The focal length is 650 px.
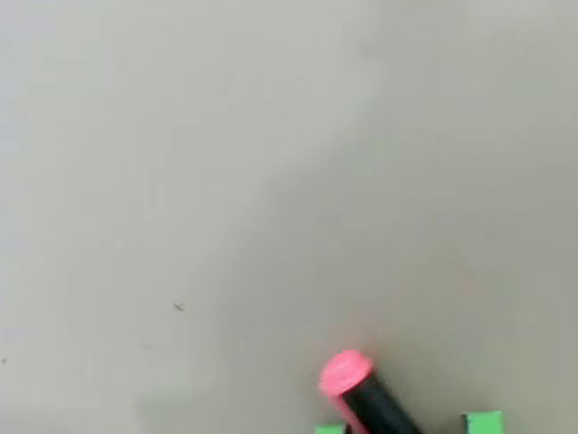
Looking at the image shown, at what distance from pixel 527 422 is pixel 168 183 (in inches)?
4.08

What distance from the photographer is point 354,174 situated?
139mm

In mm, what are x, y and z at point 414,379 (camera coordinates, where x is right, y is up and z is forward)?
(29, -38, 148)

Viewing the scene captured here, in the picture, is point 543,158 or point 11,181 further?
point 11,181

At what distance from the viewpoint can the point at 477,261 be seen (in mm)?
139

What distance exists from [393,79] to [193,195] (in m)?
0.05

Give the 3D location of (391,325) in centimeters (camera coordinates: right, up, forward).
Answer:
(2.3, -2.5, 14.6)

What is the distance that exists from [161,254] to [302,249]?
0.111 feet

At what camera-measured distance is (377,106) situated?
0.443 feet

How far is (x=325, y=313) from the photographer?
0.486ft

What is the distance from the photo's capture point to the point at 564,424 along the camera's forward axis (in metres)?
0.14

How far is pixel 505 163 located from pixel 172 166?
74 mm

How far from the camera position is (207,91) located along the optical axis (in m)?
0.14

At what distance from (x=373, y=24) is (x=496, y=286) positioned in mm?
64

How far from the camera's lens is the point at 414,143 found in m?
0.14

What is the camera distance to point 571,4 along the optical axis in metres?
0.12

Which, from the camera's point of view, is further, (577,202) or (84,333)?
(84,333)

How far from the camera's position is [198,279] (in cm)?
15.1

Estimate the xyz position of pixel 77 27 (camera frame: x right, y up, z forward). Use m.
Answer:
(-0.050, 0.044, 0.142)
